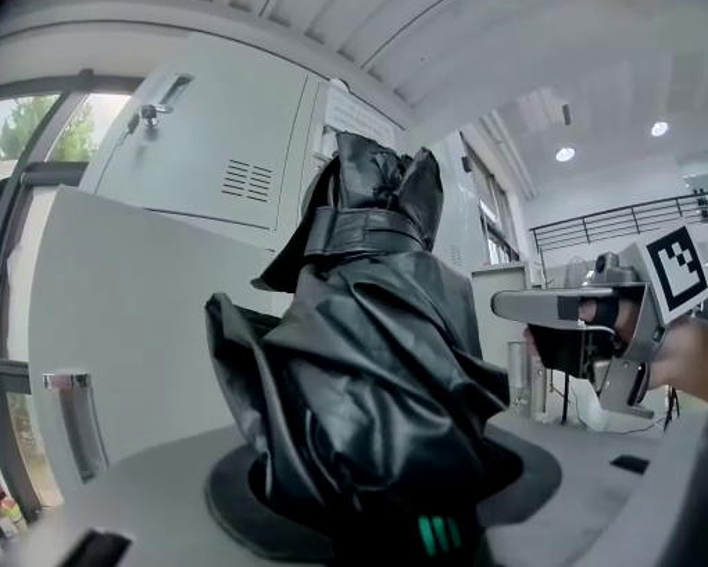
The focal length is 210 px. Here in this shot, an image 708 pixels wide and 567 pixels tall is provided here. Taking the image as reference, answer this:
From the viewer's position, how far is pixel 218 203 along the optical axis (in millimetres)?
264

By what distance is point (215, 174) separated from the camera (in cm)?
26.5

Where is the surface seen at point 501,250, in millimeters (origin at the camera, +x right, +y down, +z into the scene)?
(2922, -720, 3566)

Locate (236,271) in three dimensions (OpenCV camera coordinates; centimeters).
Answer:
(-14.4, -1.6, 24.7)

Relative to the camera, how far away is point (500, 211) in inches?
167.20

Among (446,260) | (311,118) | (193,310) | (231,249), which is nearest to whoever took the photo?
(193,310)

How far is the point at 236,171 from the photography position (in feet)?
0.930

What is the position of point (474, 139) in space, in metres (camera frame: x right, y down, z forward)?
(2.395, -3.124, 3.563)

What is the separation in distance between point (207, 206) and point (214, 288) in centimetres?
11.9

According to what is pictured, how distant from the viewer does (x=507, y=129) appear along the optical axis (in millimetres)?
3362

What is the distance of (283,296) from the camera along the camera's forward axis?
0.977ft

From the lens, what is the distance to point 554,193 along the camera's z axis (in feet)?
14.393

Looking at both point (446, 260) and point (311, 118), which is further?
point (446, 260)

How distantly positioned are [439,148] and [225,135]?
2187 mm

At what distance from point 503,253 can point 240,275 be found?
4.590m

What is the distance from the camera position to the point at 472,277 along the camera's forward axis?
38.0 centimetres

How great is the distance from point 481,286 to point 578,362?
26.0cm

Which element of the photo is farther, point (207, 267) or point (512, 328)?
point (512, 328)

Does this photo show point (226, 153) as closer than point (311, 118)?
Yes

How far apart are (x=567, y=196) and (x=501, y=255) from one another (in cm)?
371.4

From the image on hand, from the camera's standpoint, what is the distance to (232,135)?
28.4cm

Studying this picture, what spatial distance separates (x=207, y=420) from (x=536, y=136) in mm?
6685

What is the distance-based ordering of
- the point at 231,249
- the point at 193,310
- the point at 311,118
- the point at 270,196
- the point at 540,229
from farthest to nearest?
1. the point at 540,229
2. the point at 311,118
3. the point at 270,196
4. the point at 231,249
5. the point at 193,310
